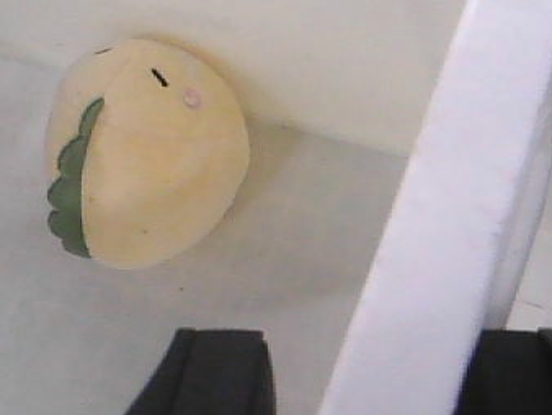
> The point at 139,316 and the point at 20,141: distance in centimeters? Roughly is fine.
11
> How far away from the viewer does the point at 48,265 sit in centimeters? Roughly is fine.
35
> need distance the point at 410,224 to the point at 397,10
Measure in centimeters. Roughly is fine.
14
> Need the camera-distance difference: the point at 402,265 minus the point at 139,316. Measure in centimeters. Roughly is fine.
-23
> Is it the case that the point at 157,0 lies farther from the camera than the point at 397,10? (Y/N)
Y
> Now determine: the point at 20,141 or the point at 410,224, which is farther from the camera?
point at 20,141
